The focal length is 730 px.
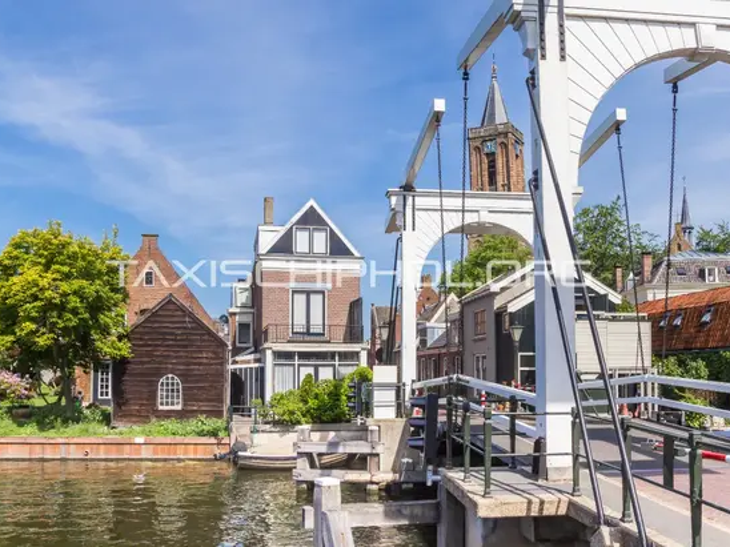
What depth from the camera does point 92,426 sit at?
79.8 feet

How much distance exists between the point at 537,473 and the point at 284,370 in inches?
883

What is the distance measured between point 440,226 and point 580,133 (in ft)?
27.6

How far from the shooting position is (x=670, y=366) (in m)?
20.7

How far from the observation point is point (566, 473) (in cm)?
646

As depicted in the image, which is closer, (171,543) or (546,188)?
(546,188)

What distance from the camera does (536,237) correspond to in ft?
24.7

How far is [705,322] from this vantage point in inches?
961

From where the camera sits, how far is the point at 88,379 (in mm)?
35298

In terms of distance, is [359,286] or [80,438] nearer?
[80,438]

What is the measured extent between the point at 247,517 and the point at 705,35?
36.9ft

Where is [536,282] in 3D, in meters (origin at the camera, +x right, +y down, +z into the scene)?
(1.56, 0.09, 6.75)

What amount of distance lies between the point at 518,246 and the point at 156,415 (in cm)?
2810

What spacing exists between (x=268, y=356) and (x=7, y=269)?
978 centimetres

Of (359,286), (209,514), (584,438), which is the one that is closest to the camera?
(584,438)

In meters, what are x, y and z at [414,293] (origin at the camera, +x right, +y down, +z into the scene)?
(1.00, 0.40, 14.77)

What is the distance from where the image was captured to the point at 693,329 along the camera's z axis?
25.0 meters

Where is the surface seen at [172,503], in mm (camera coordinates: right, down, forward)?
(-4021, 4814, 15264)

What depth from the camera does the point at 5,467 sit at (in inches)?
792

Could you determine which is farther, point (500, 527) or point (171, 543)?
point (171, 543)

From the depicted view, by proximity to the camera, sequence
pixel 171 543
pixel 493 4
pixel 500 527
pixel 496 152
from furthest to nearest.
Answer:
1. pixel 496 152
2. pixel 171 543
3. pixel 493 4
4. pixel 500 527

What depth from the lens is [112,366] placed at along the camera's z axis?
26346 mm

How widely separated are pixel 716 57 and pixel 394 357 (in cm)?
3871
